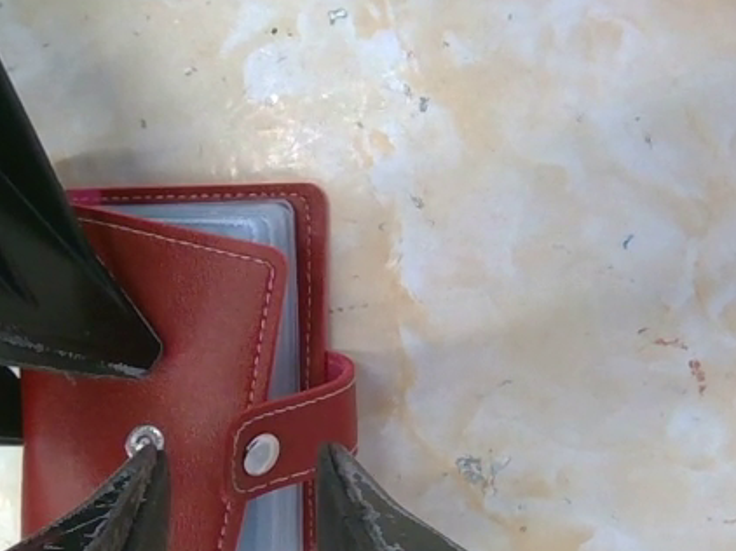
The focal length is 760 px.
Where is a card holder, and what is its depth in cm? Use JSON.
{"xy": [203, 281], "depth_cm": 16.6}
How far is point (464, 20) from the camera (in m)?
0.167
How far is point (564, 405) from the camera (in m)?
0.181
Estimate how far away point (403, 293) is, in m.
0.185
